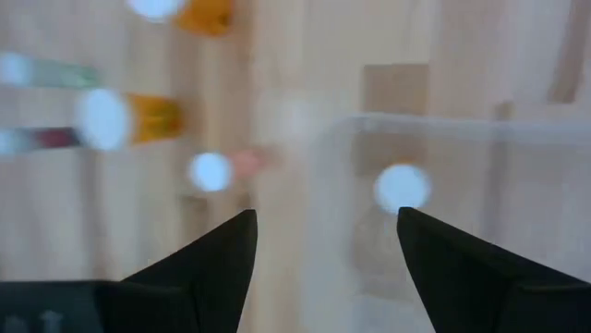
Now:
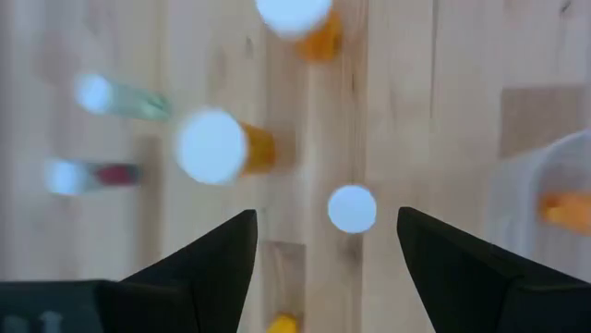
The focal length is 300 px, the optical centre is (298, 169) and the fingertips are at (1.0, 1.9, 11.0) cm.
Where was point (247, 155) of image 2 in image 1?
[138, 125]
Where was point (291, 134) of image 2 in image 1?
[194, 103]
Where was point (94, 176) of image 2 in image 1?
[35, 140]
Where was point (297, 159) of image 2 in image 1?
[201, 125]
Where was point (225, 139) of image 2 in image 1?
[110, 113]
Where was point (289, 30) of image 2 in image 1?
[155, 17]
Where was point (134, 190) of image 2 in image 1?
[77, 150]
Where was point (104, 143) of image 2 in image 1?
[48, 110]
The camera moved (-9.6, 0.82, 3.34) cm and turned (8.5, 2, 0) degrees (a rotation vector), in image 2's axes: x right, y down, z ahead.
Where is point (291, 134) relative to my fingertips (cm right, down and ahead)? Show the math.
Match in image 1: (194, 103)
Lens distortion: small
Corrected for the turn = (194, 103) rotated by (-8.5, -2, 0) degrees = (184, 148)
Shift in x = 184 - 291 = -107 px
Pixels from centre = 184 - 298 = -114 px
Depth = (focal length * move right - pixels from centre * move ahead) / shift = (300 * (-9.6) - (-114) * 3.34) / (-107) = (-2880 - (-380.76)) / (-107) = -2499.24 / (-107) = 23.4 cm
Right of the camera = (x - centre x) * depth / focal length = (291 - 298) * 23.4 / 300 = -0.5 cm
Down from the camera = (y - centre y) * depth / focal length = (134 - 169) * 23.4 / 300 = -2.7 cm
Offset = (right, down, depth) - fingertips = (-0.5, -2.7, 23.4) - (1.0, 1.9, 11.0) = (-1.5, -4.6, 12.4) cm
If I closed now, would that point be between the fingertips? no
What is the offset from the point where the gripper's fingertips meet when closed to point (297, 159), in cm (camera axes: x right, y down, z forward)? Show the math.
Match in image 1: (201, 125)
Lens distortion: small
Corrected for the turn = (201, 125) rotated by (-8.5, -2, 0) degrees = (190, 170)
Shift in x = 190 - 297 = -107 px
Pixels from centre = 190 - 298 = -108 px
Depth = (focal length * move right - pixels from centre * move ahead) / shift = (300 * (-9.6) - (-108) * 3.34) / (-107) = (-2880 - (-360.72)) / (-107) = -2519.28 / (-107) = 23.5 cm
Right of the camera = (x - centre x) * depth / focal length = (297 - 298) * 23.5 / 300 = -0.1 cm
Down from the camera = (y - centre y) * depth / focal length = (159 - 169) * 23.5 / 300 = -0.8 cm
Offset = (right, down, depth) - fingertips = (-0.1, -0.8, 23.5) - (1.0, 1.9, 11.0) = (-1.1, -2.7, 12.5) cm
If I closed now, would that point be between the fingertips? no
